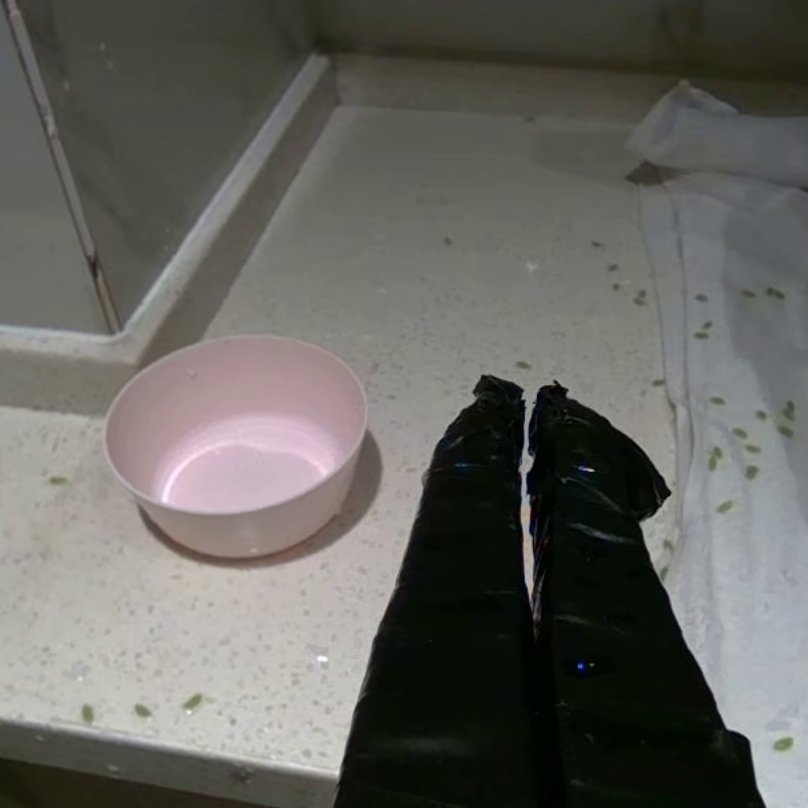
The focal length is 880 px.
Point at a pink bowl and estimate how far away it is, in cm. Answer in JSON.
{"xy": [239, 416], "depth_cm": 44.5}
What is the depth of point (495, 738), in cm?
7.8
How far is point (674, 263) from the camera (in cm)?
56.5
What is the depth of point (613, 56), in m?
0.696
